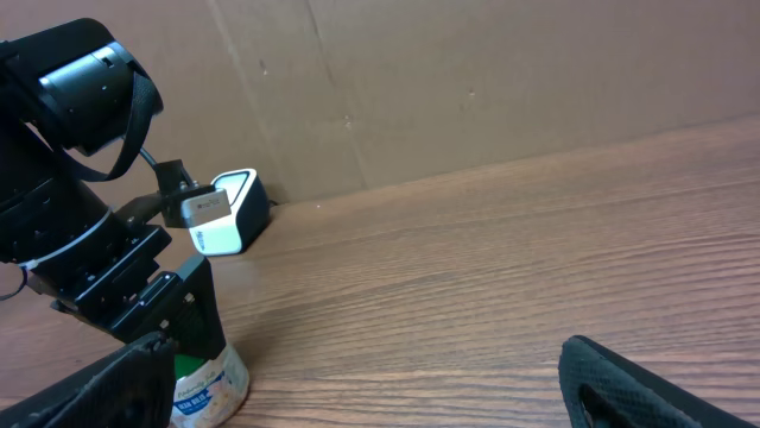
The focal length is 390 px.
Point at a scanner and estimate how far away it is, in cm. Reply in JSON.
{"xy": [253, 216], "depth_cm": 59.1}
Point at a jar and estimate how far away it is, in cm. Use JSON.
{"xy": [208, 381], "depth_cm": 28.9}
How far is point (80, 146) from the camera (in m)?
0.232
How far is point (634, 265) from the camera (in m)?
0.336
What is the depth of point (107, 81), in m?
0.229
